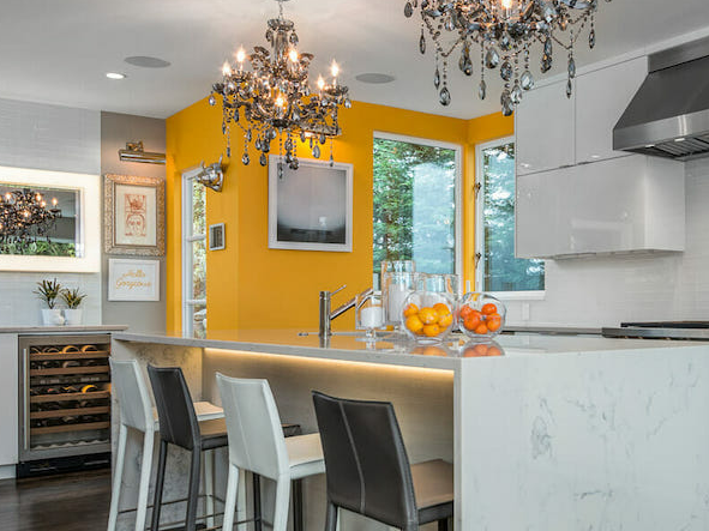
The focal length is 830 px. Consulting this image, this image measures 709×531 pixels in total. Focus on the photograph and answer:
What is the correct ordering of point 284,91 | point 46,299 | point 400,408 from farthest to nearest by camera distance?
1. point 46,299
2. point 284,91
3. point 400,408

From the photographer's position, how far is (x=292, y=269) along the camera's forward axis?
608 centimetres

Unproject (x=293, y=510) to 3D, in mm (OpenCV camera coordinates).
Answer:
(-223, 913, 3107)

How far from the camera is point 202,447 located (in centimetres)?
307

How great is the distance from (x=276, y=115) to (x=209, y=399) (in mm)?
1437

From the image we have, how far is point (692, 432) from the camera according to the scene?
2.13m

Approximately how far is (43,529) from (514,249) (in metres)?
3.46

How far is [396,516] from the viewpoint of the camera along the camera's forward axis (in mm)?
1880

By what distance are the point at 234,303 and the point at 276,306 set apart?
290mm

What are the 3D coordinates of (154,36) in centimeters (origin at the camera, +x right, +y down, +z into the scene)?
(-109, -127, 498)

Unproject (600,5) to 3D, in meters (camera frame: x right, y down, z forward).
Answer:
(1.23, -1.30, 4.12)

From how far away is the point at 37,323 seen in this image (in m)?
6.54

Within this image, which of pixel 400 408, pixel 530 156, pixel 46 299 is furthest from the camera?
pixel 46 299

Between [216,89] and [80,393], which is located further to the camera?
[80,393]

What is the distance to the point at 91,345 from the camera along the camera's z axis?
5.98 metres

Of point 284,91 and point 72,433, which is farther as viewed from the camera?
point 72,433

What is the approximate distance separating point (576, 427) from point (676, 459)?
40 centimetres

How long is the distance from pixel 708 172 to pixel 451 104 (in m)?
2.23

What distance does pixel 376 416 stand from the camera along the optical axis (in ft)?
6.15

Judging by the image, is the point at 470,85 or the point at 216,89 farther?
the point at 470,85

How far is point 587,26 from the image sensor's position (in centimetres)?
441

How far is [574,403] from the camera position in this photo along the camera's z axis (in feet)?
6.22

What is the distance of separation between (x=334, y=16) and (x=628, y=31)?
160 cm
